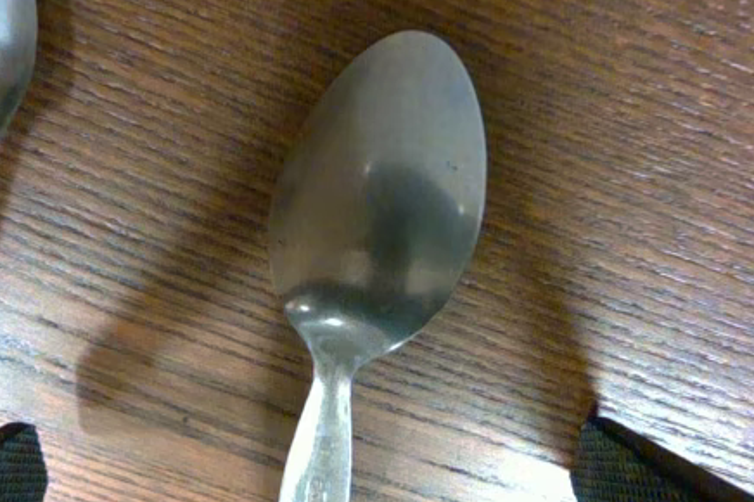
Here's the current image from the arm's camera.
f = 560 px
Distance from the fingertips to the spoon near (377,199): 0.048m.
